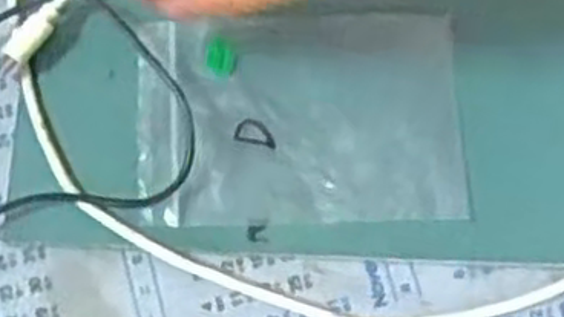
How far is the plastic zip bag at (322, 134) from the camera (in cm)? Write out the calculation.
Endpoints: (137, 120), (460, 120)
Real size ≈ 10.2 cm
Apparent size = 460 - 137 = 323 px
Focal length ≈ 1030 px
Distance from the camera = focal length · real size / apparent size = 1030 · 10.2 / 323 = 32.5 cm
